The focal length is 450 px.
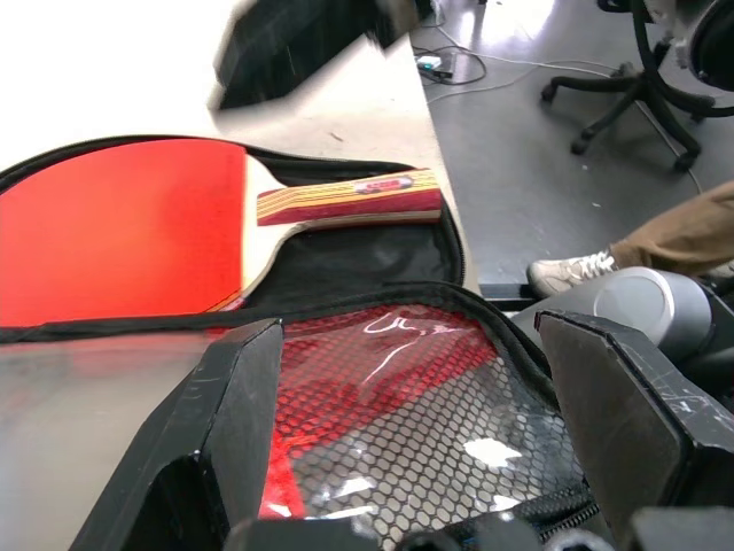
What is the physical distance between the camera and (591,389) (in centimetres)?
8.4

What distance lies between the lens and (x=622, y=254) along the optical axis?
2.959 ft

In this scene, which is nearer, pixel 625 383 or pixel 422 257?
pixel 625 383

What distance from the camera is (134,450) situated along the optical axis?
6.1 centimetres

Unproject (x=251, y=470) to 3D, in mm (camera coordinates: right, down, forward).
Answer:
(-20, 33, 76)

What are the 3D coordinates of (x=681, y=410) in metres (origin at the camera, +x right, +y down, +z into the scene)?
(0.045, 0.019, 0.063)

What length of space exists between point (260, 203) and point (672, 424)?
8.97 inches

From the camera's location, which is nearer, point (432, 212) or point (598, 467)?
point (598, 467)

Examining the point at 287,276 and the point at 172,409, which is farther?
the point at 287,276

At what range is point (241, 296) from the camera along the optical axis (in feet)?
0.725

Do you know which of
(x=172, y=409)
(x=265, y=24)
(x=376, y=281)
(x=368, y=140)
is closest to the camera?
(x=172, y=409)

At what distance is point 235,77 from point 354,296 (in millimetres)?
110

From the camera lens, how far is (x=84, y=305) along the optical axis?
214mm

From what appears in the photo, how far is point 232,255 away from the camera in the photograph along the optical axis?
0.236 metres

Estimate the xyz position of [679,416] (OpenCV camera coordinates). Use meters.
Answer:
(0.043, 0.019, 0.062)

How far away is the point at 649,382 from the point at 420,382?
13.3 centimetres

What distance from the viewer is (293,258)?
0.242 m

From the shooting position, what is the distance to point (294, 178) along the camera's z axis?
0.933 ft

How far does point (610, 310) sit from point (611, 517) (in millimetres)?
318

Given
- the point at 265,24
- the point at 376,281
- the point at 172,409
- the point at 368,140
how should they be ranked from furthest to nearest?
the point at 368,140 > the point at 376,281 > the point at 265,24 > the point at 172,409

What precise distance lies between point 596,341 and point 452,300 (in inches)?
5.54

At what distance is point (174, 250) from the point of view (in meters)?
0.236

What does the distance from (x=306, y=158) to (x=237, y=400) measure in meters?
0.237
